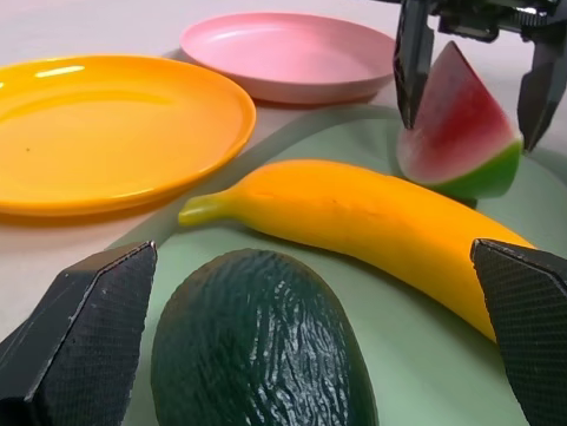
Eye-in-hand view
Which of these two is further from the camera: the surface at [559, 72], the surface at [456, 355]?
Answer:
The surface at [559, 72]
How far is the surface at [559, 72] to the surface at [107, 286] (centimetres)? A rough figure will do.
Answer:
Approximately 24 centimeters
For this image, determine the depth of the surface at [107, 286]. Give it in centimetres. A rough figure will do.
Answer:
Approximately 8 centimeters
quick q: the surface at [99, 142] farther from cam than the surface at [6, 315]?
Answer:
Yes
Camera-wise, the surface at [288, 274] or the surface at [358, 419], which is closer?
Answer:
The surface at [358, 419]
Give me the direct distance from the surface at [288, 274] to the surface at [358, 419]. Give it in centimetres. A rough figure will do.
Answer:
Approximately 4 centimeters
